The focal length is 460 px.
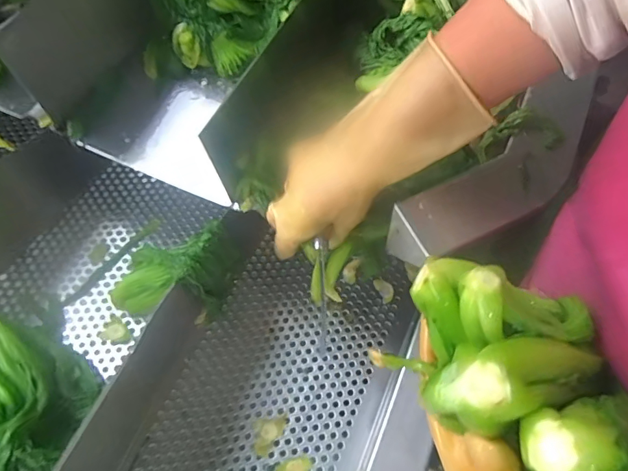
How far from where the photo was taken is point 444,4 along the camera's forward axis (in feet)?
1.890

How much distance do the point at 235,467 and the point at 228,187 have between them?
1.053 feet

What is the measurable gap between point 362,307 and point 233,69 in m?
0.373

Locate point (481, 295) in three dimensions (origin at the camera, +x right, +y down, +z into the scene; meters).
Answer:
(0.077, 0.028, 0.204)

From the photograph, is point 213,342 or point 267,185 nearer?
point 267,185

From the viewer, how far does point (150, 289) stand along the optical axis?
56.7 centimetres

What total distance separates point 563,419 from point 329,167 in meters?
0.302

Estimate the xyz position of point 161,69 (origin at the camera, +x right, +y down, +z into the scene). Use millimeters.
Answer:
(-211, -232, 661)

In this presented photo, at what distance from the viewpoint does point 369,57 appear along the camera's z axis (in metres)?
0.578

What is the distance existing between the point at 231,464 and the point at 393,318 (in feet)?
0.858

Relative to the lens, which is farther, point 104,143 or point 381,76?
point 104,143

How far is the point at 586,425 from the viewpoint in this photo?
165 millimetres

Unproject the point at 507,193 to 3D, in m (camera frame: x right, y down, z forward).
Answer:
(0.191, -0.041, 0.436)

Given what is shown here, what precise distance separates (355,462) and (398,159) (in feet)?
1.149

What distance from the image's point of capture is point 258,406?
55.8cm

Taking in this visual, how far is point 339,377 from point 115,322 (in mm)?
295

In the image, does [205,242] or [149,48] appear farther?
[149,48]

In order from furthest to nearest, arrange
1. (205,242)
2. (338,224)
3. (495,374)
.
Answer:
(205,242) → (338,224) → (495,374)

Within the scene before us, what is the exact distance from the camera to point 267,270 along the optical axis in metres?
0.649

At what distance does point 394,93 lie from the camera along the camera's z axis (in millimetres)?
392

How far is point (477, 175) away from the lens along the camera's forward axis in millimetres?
450

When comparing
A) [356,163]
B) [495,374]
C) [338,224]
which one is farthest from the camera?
[338,224]

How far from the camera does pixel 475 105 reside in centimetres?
36.2
